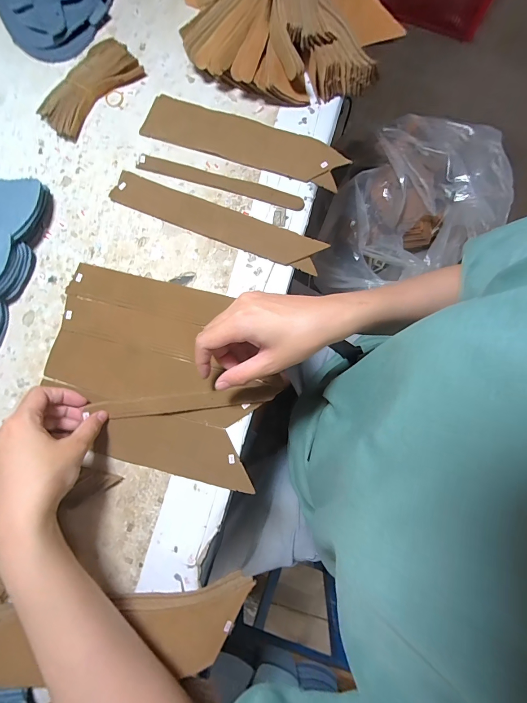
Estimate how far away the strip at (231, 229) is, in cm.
36.1
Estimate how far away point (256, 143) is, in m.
0.38
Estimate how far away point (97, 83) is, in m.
0.37
